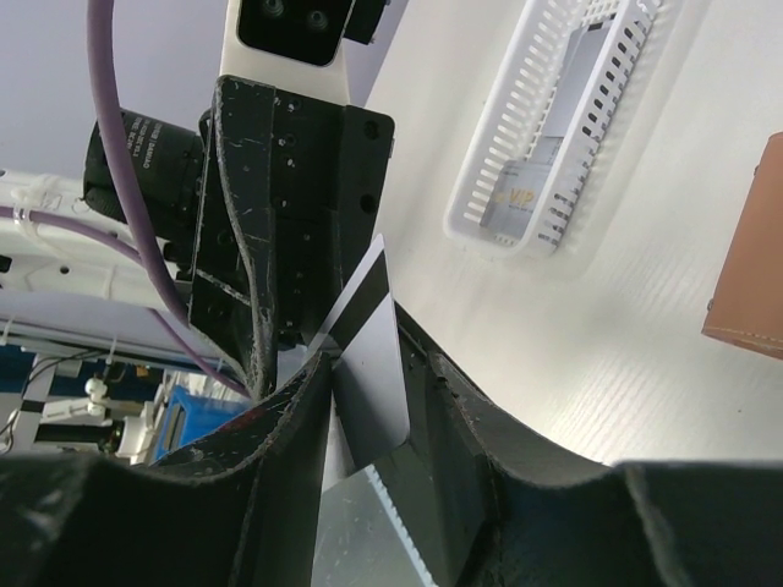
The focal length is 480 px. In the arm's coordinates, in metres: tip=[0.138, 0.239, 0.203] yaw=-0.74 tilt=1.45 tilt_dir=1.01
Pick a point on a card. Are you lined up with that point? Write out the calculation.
Card: at (371, 394)
Where the gripper would land if lowered vertically: (685, 435)
Gap right in the picture ≈ 0.018 m (as if seen from straight overhead; perspective puts the point's pixel left of the landing spot)
Gap up in the picture ≈ -0.017 m (as if seen from straight overhead; perspective puts the point's pixel above the landing spot)
Picture right, in the arm's axes = (cos(yaw), sin(yaw)) = (cos(-0.74), sin(-0.74)) = (0.738, -0.674)
Picture up, in the arm's axes = (-sin(yaw), cos(yaw)) = (0.674, 0.738)
Move = gap right × picture right + gap up × picture up = 0.018 × (0.738, -0.674) + (-0.017) × (0.674, 0.738) = (0.002, -0.025) m
Goal = tip + move = (0.138, 0.239) + (0.002, -0.025) = (0.140, 0.214) m
Length of the move = √(0.002² + (-0.025)²) = 0.025 m
Lined up (within 0.02 m)? 0.025 ≥ 0.02, so no
